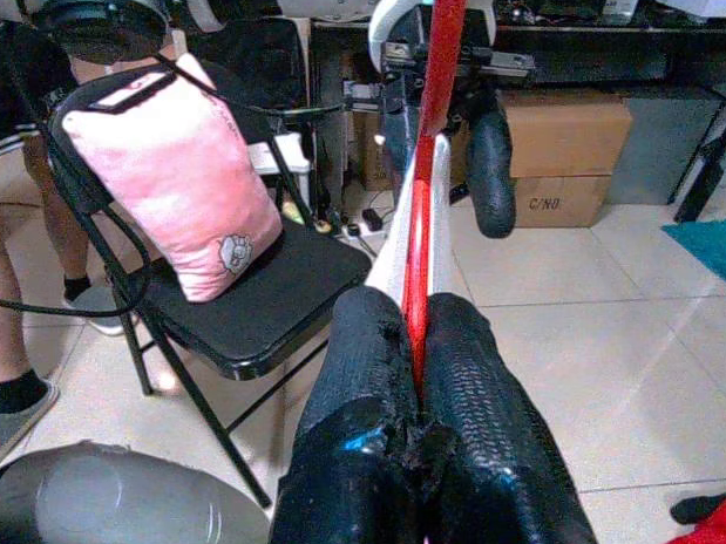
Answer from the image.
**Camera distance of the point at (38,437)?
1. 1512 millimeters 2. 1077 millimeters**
2. 1077 millimeters

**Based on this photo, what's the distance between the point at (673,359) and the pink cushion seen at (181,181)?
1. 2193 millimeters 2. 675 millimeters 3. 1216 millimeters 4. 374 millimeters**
3. 1216 millimeters

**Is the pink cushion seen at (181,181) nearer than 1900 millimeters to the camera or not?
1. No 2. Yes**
2. Yes

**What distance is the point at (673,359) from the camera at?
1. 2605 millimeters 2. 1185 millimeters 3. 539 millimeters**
2. 1185 millimeters

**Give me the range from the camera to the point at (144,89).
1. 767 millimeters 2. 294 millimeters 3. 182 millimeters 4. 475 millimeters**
1. 767 millimeters

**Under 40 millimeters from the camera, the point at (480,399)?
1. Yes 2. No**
2. No

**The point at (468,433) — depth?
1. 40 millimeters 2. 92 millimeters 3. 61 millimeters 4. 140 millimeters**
3. 61 millimeters

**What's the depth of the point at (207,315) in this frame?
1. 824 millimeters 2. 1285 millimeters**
1. 824 millimeters

